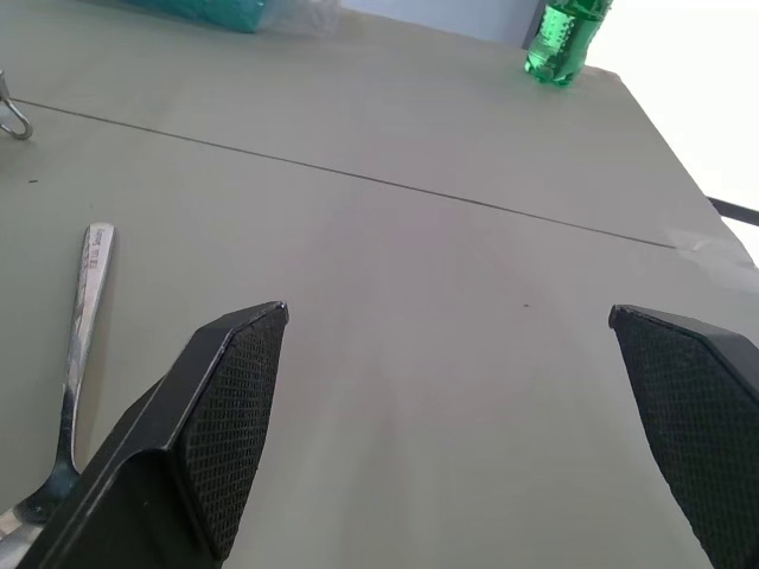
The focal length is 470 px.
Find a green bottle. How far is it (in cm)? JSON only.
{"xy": [557, 53], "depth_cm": 53.3}
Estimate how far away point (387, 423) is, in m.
0.171
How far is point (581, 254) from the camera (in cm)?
29.4
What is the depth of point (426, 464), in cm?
16.2
